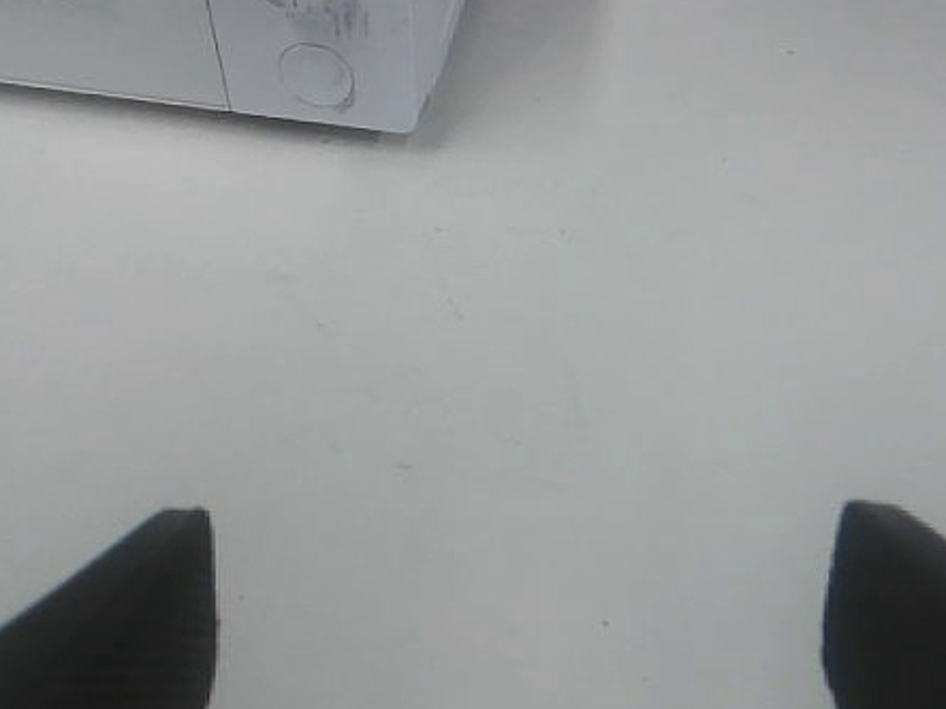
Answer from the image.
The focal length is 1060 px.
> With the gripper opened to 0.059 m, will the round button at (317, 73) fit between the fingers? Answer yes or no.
yes
